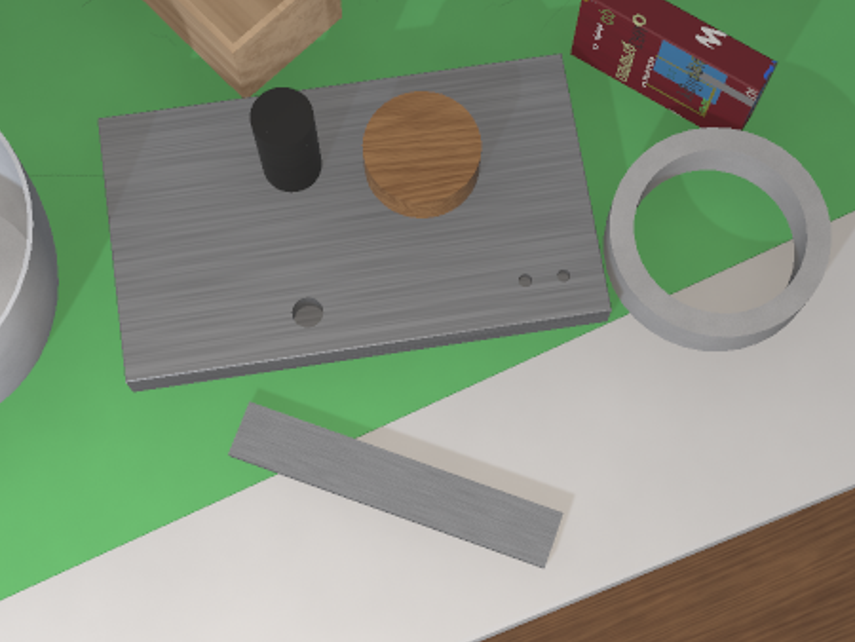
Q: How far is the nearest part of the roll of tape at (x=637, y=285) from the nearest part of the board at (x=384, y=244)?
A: about 0.004 m
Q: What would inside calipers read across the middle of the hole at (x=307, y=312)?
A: about 0.014 m
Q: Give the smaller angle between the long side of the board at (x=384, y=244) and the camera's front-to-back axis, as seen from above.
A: about 81°
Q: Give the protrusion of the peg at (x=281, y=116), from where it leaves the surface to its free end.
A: about 0.052 m
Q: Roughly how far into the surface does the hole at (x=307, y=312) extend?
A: about 0.012 m
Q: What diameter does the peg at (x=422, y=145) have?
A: about 0.052 m
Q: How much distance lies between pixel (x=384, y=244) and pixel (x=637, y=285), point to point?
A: about 0.112 m
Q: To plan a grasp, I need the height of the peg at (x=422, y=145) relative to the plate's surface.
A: about 0.020 m
